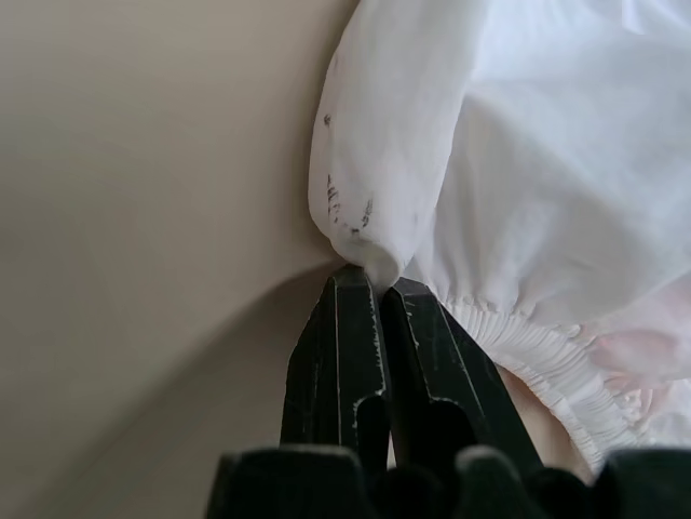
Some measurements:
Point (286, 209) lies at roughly 9 cm from the camera.
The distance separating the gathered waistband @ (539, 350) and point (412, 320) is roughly 6 cm.
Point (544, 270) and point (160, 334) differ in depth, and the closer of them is point (160, 334).
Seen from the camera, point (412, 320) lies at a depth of 7 cm.
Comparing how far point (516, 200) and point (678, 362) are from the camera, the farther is point (678, 362).
